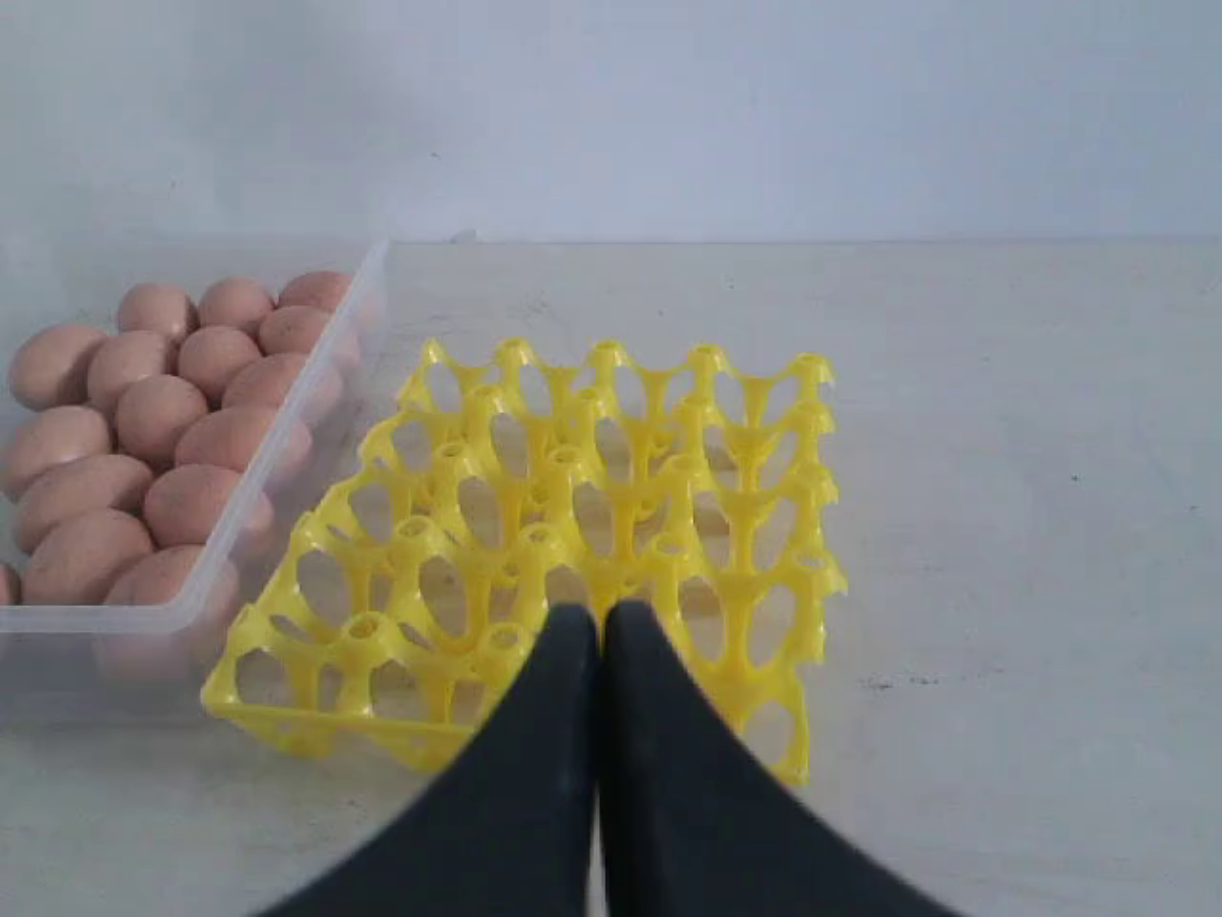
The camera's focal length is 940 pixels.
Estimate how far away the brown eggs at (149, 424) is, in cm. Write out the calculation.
True span ≈ 4.1 cm
Edge pixels: (130, 453), (181, 379)
Span in the image = √((181 - 130)² + (453 - 379)²) = 90 px
Depth = focal length × true span / span in the image = 940 × 4.1 / 90 = 42.8 cm
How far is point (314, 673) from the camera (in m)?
0.31
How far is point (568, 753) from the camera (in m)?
0.08
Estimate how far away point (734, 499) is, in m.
0.41
